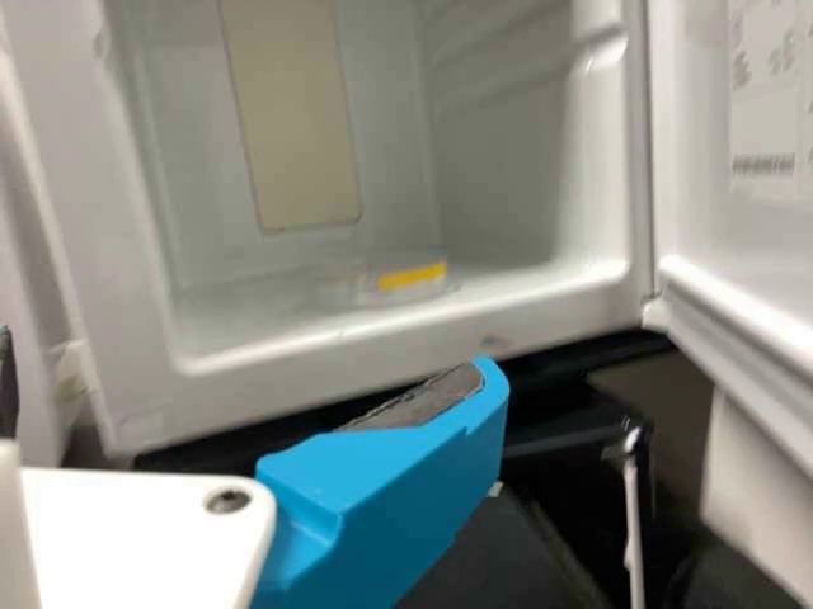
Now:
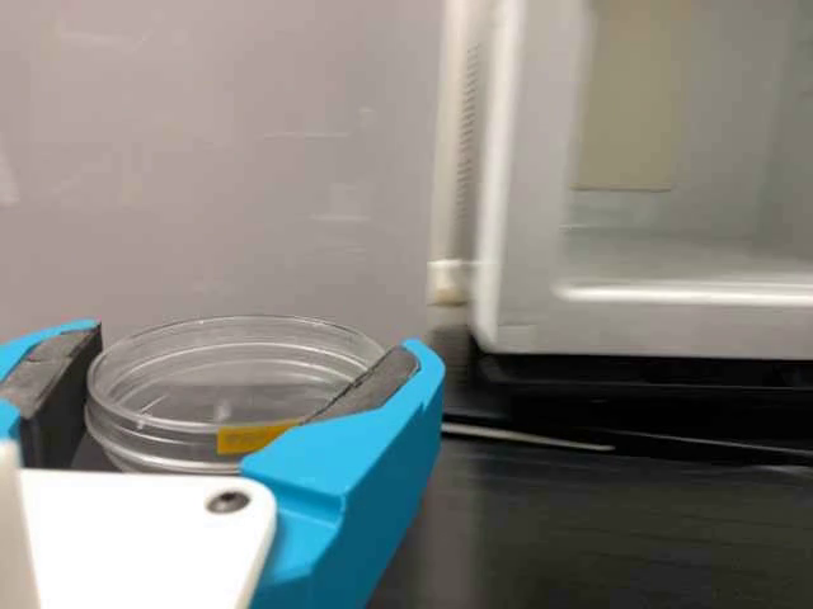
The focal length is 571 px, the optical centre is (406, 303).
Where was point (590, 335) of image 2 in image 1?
[231, 405]
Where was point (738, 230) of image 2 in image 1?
[427, 244]
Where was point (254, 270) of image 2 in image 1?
out of view
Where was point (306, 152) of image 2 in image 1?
out of view
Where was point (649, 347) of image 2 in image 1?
[301, 399]
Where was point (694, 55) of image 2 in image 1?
[343, 86]
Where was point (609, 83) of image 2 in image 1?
[269, 122]
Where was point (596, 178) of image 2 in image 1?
[283, 218]
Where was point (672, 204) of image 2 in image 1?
[363, 231]
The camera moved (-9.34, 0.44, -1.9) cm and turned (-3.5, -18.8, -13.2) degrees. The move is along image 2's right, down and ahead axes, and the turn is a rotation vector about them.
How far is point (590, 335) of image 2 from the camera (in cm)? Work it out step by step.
Same point in image 1: (231, 405)
Lens distortion: small
With the camera's turn undone = (231, 405) rotated by (3.5, 18.8, 13.2) degrees = (409, 346)
Shift in x = 409 - 590 = -181 px
Pixels from centre = 409 - 406 = 3 px
Depth = (focal length × move right - pixels from centre × move ahead) / shift = (571 × (-9.34) - 3 × (-1.9)) / (-181) = (-5333.14 - (-5.7)) / (-181) = -5327.44 / (-181) = 29.4 cm
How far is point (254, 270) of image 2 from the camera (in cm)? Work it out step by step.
Same point in image 1: out of view, so can't triangulate
Depth ≈ 32.5 cm
